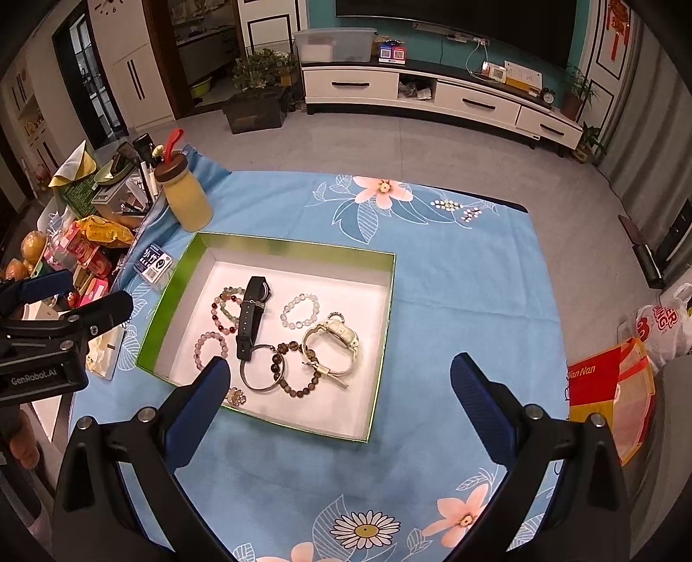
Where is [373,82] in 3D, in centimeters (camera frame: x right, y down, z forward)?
(19.1, -123.1, 131.0)

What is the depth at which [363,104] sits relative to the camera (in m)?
1.500

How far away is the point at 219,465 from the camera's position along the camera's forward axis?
9.48 inches

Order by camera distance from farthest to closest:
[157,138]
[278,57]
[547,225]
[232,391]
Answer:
[157,138], [278,57], [547,225], [232,391]

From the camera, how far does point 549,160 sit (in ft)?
4.573

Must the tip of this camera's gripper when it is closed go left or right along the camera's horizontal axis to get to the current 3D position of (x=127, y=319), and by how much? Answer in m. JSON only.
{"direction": "left", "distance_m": 0.130}

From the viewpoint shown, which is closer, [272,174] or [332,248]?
[332,248]

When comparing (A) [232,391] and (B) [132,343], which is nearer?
(A) [232,391]

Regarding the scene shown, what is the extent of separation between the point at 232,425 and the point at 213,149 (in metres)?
1.724

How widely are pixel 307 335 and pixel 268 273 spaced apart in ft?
0.398

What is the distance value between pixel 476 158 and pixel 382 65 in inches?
31.55

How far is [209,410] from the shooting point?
87mm

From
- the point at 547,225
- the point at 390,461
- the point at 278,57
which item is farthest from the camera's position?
the point at 278,57

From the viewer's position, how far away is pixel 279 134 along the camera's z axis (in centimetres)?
147.8

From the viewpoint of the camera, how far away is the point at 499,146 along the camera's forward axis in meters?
1.421

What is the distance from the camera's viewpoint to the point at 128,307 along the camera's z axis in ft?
0.397

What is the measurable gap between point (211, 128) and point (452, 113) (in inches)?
69.86

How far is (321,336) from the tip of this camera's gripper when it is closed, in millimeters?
203

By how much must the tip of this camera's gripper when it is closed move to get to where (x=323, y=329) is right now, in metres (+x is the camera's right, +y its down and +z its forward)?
(-0.023, 0.019, 0.174)

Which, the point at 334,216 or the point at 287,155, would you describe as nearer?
the point at 334,216

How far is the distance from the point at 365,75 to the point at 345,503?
1.840 m

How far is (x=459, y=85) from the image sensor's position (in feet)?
3.961

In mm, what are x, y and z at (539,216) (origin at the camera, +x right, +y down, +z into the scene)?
(1035, -338, 1090)

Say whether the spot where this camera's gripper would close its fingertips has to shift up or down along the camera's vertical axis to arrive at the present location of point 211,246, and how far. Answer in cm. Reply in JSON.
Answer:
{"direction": "up", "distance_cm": 8.8}

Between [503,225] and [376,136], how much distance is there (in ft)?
4.136

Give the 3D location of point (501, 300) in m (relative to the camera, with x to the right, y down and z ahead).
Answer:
(0.236, 0.028, 0.345)

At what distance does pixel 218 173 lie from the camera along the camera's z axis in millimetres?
485
